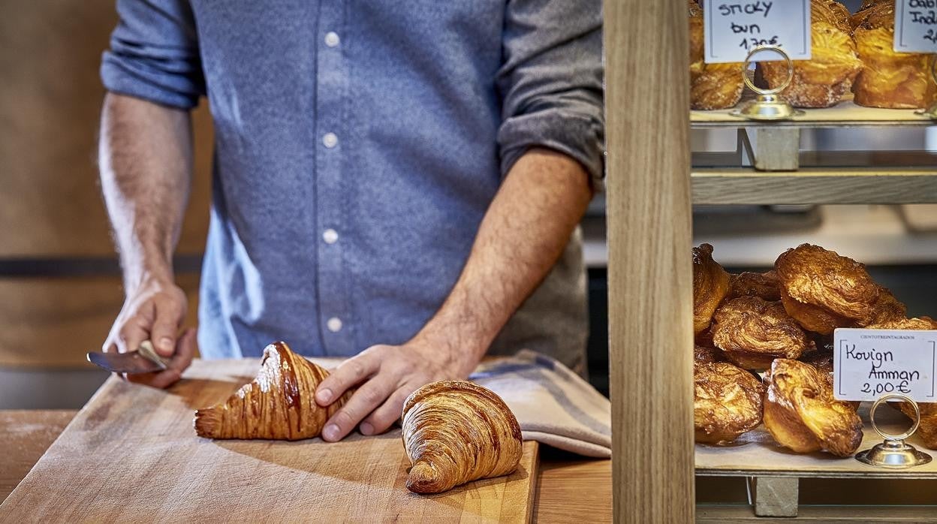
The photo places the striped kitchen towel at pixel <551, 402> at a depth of 1.4 m.
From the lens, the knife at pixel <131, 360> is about 1.5 m away.
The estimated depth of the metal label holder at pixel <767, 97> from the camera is 1.0 m.
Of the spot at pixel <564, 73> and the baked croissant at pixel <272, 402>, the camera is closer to the baked croissant at pixel <272, 402>.
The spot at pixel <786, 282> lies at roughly 1.1 m from the camera.
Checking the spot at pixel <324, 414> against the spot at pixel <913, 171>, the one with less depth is the spot at pixel <913, 171>.
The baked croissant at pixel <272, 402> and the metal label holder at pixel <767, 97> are 0.5 m apart.
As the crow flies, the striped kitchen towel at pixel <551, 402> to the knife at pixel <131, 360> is 0.4 m.
